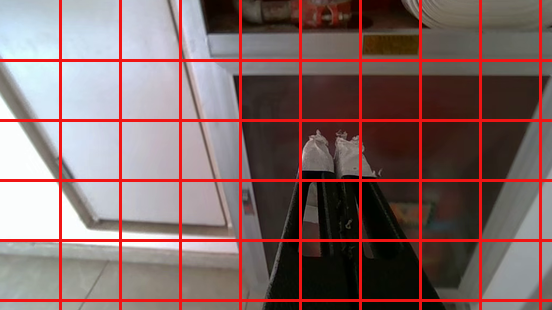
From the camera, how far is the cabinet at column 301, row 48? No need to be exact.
60 centimetres
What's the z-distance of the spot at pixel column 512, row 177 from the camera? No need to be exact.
70 centimetres
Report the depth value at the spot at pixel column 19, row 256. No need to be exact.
151 centimetres
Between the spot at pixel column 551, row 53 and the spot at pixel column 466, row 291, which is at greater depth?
the spot at pixel column 466, row 291
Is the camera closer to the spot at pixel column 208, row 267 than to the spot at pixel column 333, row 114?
nope
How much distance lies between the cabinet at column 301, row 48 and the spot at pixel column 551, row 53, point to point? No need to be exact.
41 centimetres
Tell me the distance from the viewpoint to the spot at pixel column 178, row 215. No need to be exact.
129 centimetres
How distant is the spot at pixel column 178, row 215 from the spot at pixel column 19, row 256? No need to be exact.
77 centimetres
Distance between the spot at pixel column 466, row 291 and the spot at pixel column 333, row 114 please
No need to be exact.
73 centimetres
